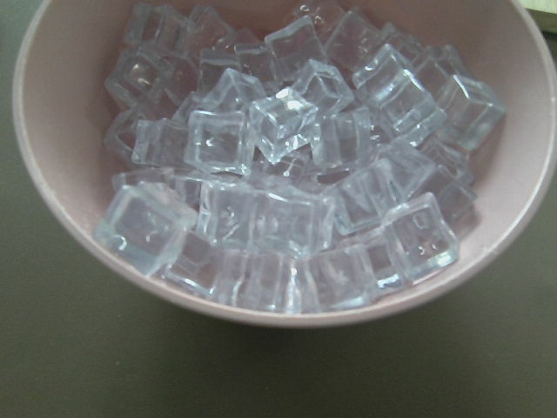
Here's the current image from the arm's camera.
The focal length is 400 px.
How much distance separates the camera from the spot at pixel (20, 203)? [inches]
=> about 9.0 in
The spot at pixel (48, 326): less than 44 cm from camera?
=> yes
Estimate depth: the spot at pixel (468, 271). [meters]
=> about 0.119 m
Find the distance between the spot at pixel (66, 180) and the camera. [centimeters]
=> about 14.6 cm
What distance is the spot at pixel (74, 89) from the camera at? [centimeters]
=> about 17.1 cm
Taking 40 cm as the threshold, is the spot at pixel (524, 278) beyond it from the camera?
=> no
